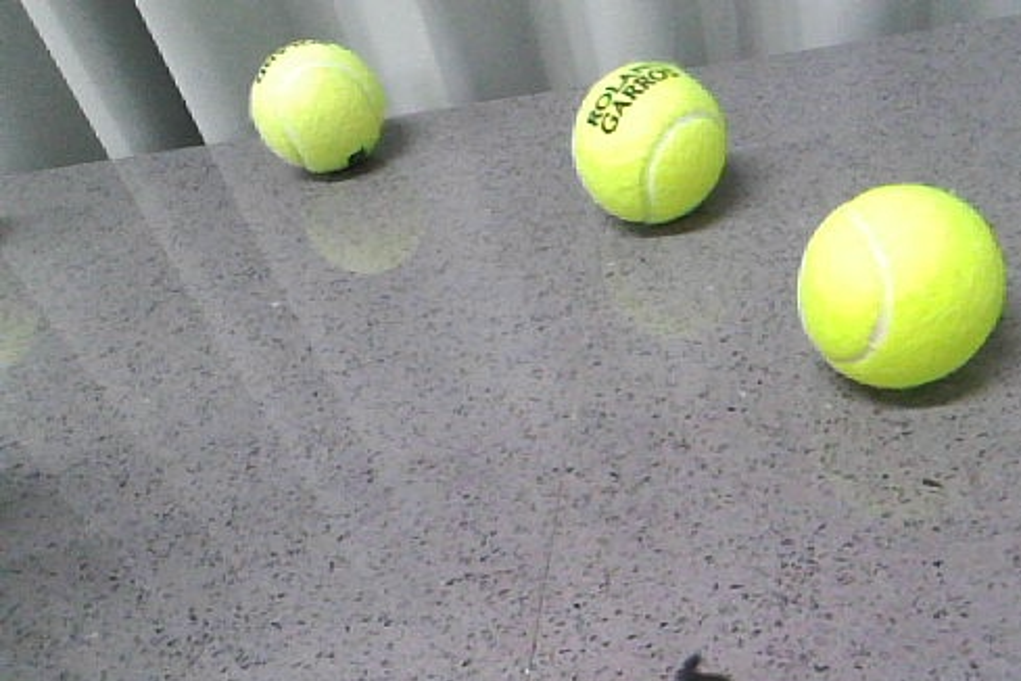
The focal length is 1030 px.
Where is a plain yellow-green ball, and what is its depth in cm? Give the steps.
Pixel: (903, 272)
Edges: (798, 286), (1005, 286)
Apparent size = 1005 - 798 = 207 px
Physical size: about 6.6 cm
Depth = focal length * physical size / apparent size = 1030 * 6.6 / 207 = 32.8 cm
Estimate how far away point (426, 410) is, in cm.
39.8
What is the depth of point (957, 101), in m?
0.508
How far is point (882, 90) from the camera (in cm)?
53.0
